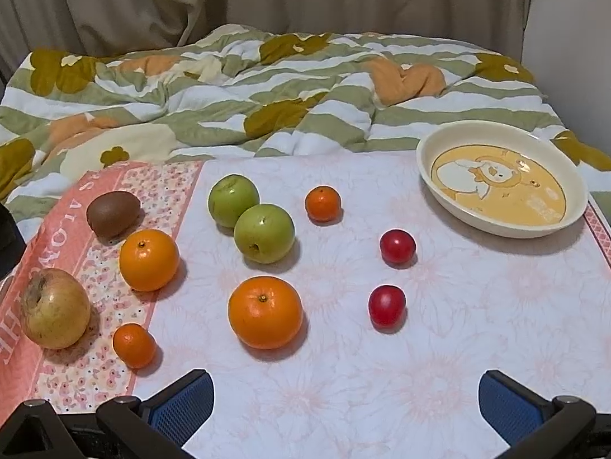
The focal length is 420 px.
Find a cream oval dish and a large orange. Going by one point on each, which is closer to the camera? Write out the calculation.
Cream oval dish: pixel (497, 177), depth ≈ 45.4 cm
Large orange: pixel (264, 305), depth ≈ 30.3 cm
Depths: 30.3 < 45.4
Closer to the camera: large orange
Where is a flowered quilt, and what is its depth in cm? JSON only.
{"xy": [239, 93], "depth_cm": 98.0}
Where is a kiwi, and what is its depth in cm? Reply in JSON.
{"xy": [112, 212], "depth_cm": 39.2}
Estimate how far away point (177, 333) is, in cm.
33.4
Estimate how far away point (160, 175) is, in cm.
47.6
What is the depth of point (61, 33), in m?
1.12
